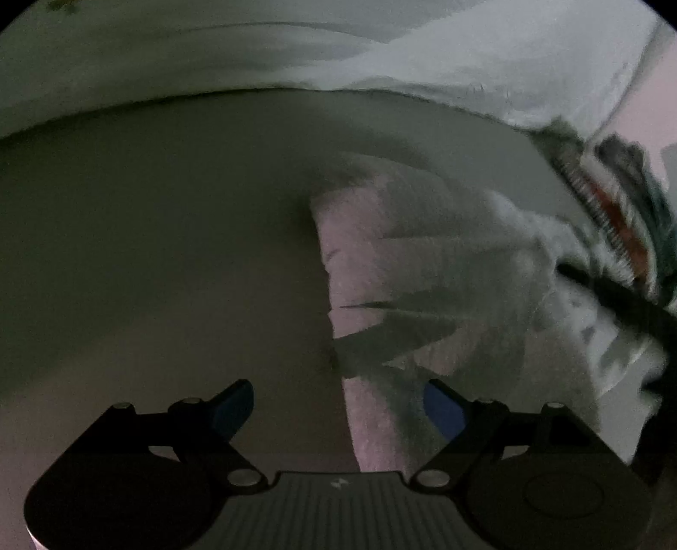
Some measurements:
1. Which of these two is further from the camera: point (537, 158), point (217, 216)?
point (537, 158)
2. Find the real distance, not the image one, between point (356, 40) and point (258, 250). (in cm) No need to be exact. Say it as you would aloud.
twenty-eight centimetres
3. How far does point (227, 43) sit from point (219, 336), in cm? No need to be exact. Say it as you would aloud.
thirty centimetres
4. Tell me if point (258, 250) is nearer to the camera than 20 centimetres. (yes/no)
no
5. Point (219, 336) or point (227, 43), farther from camera?
point (227, 43)
6. How far into the scene is point (149, 270), counting from the camera, in cm? No need to be exact. Say it as you would aloud.
twenty-one centimetres
7. How far does point (356, 40) lie from the point of view of this shot, in cm? No need to be exact. Say it as you would aloud.
thirty-one centimetres
8. What's the length of the vector from point (149, 270) to point (217, 216), in cm? No need to be exact. Say it as you would aloud.
seven centimetres
